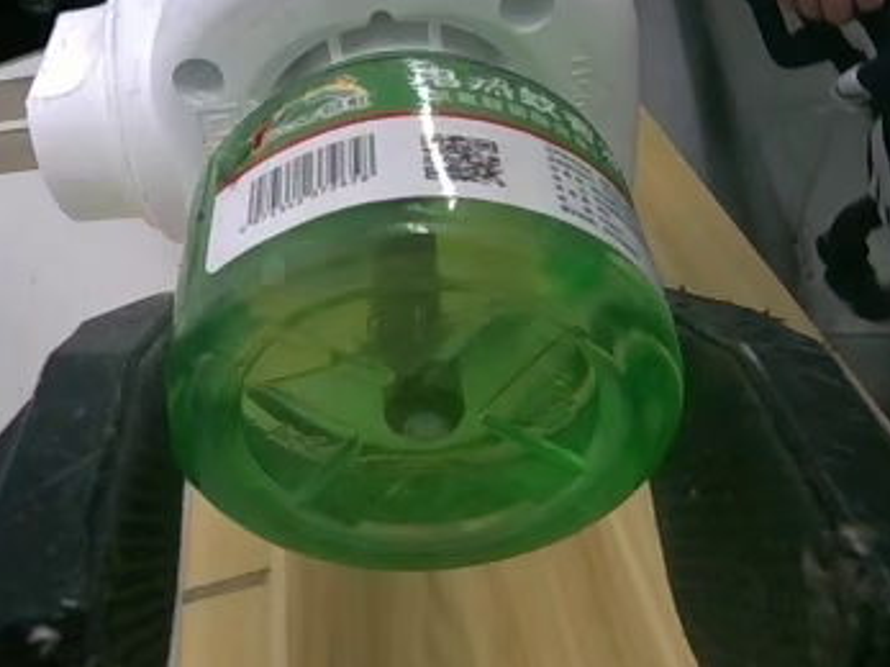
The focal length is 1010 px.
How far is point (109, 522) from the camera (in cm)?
6.5
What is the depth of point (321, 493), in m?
0.087
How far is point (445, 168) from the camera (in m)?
0.082
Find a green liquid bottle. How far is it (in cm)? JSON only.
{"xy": [424, 373], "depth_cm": 8.0}
